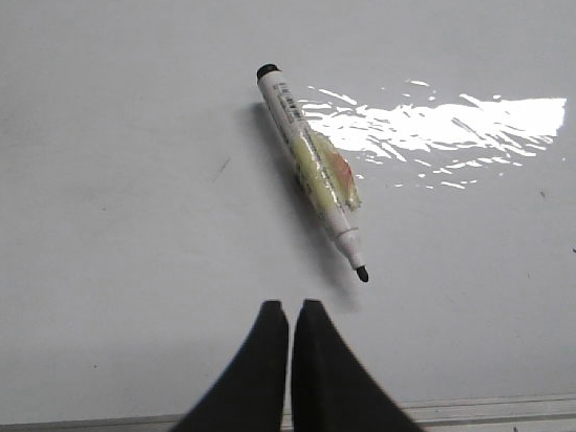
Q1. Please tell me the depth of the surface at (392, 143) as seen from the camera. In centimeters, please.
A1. I'd estimate 29.9 cm.

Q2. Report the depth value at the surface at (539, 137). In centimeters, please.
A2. The camera is 30.0 cm from the surface at (539, 137).

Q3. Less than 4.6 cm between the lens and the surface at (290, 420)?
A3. No

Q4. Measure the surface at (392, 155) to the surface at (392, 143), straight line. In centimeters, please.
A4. That's roughly 0.8 cm.

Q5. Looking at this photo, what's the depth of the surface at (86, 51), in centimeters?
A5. I'd say 31.6 cm.

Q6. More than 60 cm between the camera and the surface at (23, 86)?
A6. No

